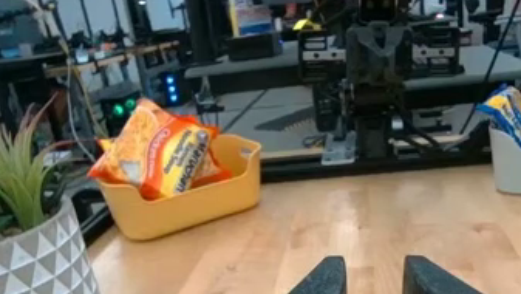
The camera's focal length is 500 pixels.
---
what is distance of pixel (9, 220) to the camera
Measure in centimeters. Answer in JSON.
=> {"estimate_cm": 36.7}
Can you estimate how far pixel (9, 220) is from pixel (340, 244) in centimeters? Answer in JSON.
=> {"estimate_cm": 30.6}
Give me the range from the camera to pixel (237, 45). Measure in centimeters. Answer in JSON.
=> {"estimate_cm": 121.5}
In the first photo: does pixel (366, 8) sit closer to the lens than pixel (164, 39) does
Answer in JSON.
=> {"estimate": true}
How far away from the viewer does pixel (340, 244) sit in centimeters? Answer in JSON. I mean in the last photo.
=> {"estimate_cm": 52.4}
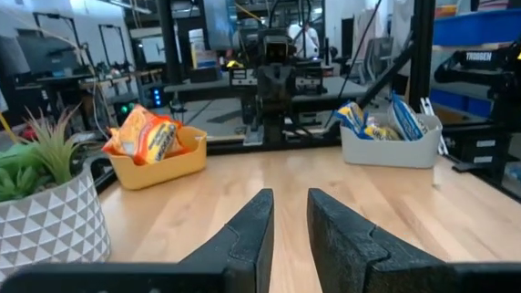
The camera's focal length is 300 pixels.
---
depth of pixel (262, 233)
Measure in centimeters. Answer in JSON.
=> {"estimate_cm": 7.0}
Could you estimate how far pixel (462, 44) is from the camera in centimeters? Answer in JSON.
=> {"estimate_cm": 227.8}
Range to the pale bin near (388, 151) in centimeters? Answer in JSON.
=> {"estimate_cm": 58.0}
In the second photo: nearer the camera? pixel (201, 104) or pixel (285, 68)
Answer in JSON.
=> {"estimate": "pixel (285, 68)"}
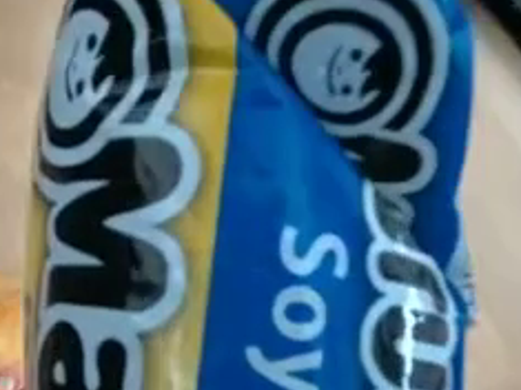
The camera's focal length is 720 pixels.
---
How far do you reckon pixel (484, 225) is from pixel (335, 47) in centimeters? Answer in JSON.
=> {"estimate_cm": 38.8}
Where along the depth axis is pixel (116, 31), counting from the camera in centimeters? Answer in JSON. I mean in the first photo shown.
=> {"estimate_cm": 538.5}
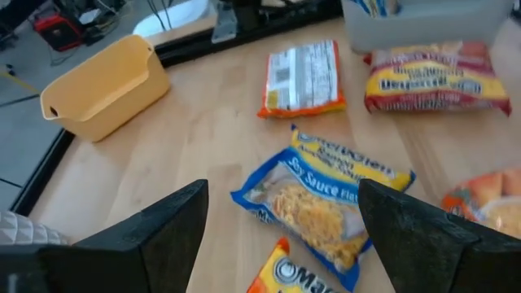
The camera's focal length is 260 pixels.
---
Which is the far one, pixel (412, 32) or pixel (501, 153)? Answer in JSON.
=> {"estimate": "pixel (412, 32)"}
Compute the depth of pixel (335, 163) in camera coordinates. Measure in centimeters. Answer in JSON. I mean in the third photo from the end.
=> {"estimate_cm": 63.8}
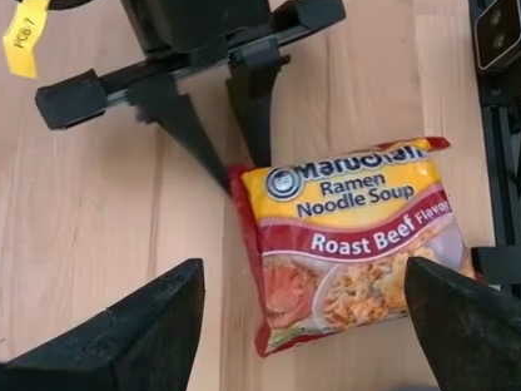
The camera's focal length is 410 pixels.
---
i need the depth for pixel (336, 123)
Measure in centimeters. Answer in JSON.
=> {"estimate_cm": 28.6}
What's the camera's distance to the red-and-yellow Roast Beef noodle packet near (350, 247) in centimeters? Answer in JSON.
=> {"estimate_cm": 22.6}
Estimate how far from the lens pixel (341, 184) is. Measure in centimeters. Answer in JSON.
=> {"estimate_cm": 23.5}
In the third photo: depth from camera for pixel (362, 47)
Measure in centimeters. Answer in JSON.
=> {"estimate_cm": 6.9}
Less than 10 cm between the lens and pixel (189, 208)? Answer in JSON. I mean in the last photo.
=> {"estimate": false}
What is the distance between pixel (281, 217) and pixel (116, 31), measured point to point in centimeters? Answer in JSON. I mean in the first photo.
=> {"estimate_cm": 511.4}
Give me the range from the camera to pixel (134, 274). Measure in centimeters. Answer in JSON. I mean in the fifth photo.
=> {"estimate_cm": 25.8}
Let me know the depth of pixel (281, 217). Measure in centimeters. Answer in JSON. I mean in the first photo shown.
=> {"estimate_cm": 62.9}
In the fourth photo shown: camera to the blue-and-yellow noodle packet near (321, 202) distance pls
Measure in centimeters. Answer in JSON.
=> {"estimate_cm": 22.0}
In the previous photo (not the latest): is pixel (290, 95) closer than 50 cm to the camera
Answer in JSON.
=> {"estimate": true}
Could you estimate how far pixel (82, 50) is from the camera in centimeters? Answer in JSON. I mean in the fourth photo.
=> {"estimate_cm": 321.0}
